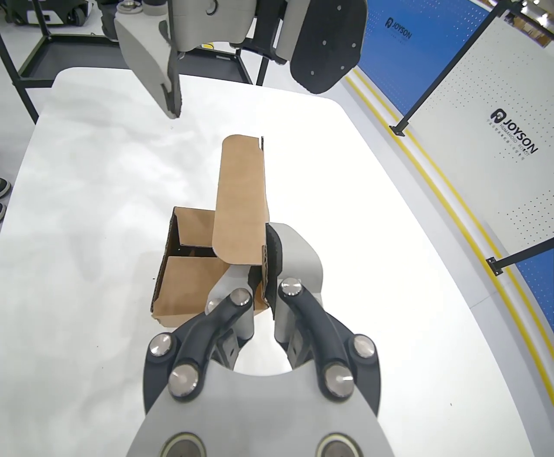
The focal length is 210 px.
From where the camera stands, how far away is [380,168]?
44.2 centimetres

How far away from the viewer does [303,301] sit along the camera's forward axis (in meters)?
0.077

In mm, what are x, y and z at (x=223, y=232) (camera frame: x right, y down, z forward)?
(-18, 1, 87)

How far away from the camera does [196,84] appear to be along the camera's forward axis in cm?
40.5

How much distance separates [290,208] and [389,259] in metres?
0.172

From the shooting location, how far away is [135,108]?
328 millimetres

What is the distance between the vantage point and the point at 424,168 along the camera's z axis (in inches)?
72.74

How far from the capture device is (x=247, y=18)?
12.2cm

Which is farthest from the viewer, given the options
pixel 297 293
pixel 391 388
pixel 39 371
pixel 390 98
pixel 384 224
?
pixel 390 98

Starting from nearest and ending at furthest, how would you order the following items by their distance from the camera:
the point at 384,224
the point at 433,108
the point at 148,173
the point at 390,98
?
the point at 148,173 → the point at 384,224 → the point at 433,108 → the point at 390,98

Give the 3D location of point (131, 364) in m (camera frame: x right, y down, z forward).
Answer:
(-0.115, 0.111, 0.178)

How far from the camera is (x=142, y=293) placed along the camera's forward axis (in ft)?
0.679

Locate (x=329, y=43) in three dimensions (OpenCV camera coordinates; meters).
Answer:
(0.037, -0.112, 0.118)

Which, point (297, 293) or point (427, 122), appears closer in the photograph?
point (297, 293)

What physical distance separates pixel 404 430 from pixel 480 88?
227.4 centimetres

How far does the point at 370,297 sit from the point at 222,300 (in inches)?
10.06

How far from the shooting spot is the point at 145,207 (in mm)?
251

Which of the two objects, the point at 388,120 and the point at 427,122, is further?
the point at 388,120

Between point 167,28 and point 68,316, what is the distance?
22.9 cm

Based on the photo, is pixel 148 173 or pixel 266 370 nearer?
pixel 266 370

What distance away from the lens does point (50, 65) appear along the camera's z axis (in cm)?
59.4

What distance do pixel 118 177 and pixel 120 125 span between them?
0.105 m

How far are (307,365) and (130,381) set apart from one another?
0.186 metres
